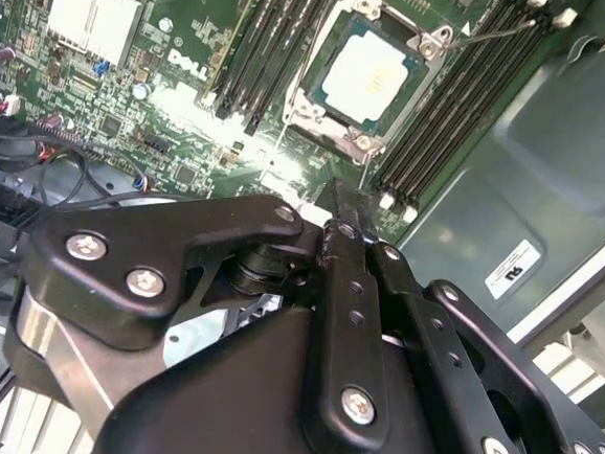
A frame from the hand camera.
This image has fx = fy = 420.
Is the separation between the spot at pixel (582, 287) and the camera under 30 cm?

yep

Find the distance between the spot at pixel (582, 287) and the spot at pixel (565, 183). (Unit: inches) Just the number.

2.5

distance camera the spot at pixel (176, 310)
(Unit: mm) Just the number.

71

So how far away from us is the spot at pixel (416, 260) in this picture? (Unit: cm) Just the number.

29.2

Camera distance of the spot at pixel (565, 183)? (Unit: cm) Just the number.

19.7

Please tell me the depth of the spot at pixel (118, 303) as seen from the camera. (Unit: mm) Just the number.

64

